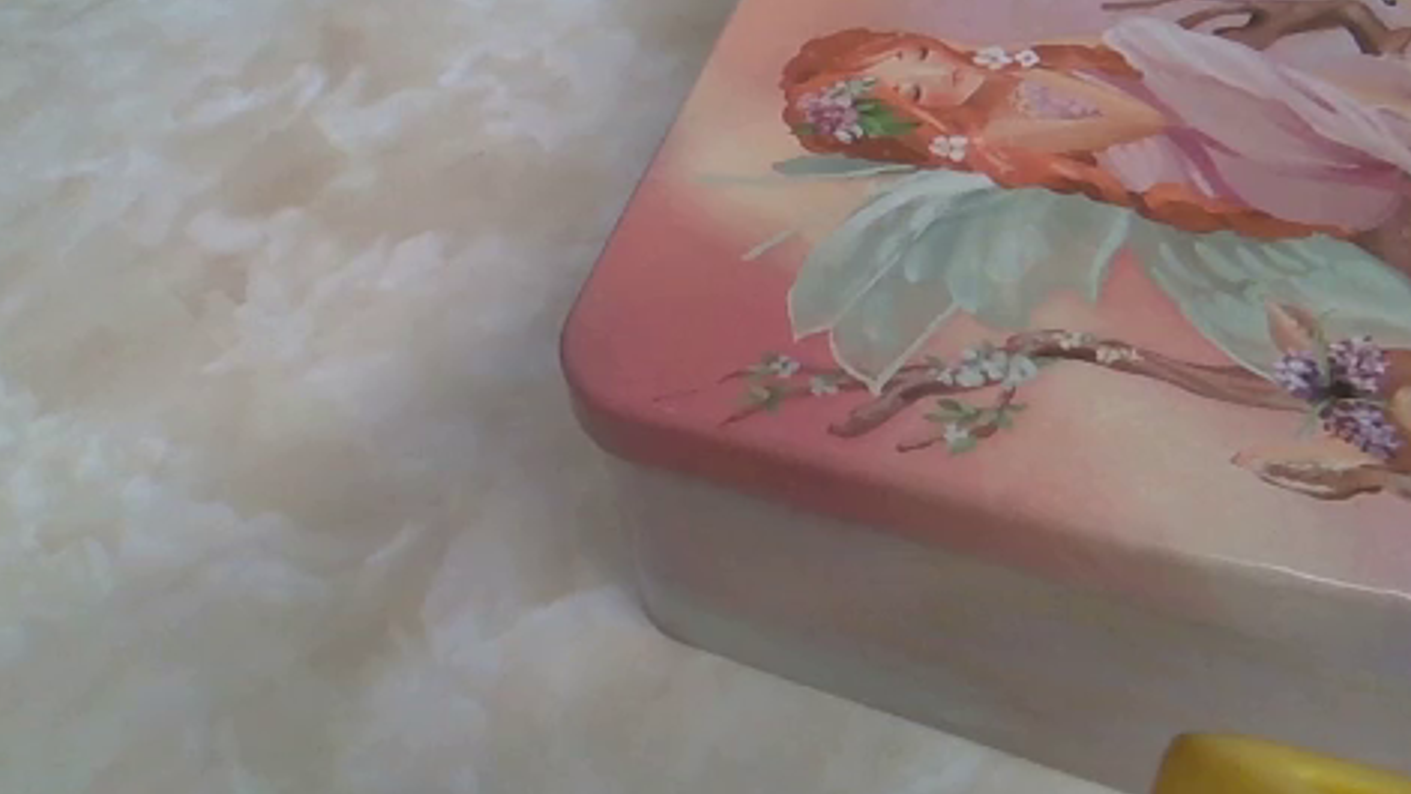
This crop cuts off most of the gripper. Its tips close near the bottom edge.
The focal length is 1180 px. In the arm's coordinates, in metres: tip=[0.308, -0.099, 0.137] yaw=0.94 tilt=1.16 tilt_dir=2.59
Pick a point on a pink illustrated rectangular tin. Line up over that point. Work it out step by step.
Pink illustrated rectangular tin: at (1044, 343)
Going straight down, the gripper lands: below the picture
Error right in the picture ~ 0.060 m
Error up in the picture ~ 0.071 m
Picture right, in the arm's axes = (cos(yaw), sin(yaw)) = (cos(0.94), sin(0.94)) = (0.590, 0.808)
Picture up, in the arm's axes = (-sin(yaw), cos(yaw)) = (-0.808, 0.590)
Move = error right * picture right + error up * picture up = 0.060 * (0.590, 0.808) + 0.071 * (-0.808, 0.590) = (-0.022, 0.090) m
Goal = tip + move = (0.308, -0.099) + (-0.022, 0.090) = (0.286, -0.009) m
Distance to move = sqrt((-0.022)**2 + 0.090**2) = 0.093 m
Lined up already (within 0.02 m)? 0.093 >= 0.02, so no
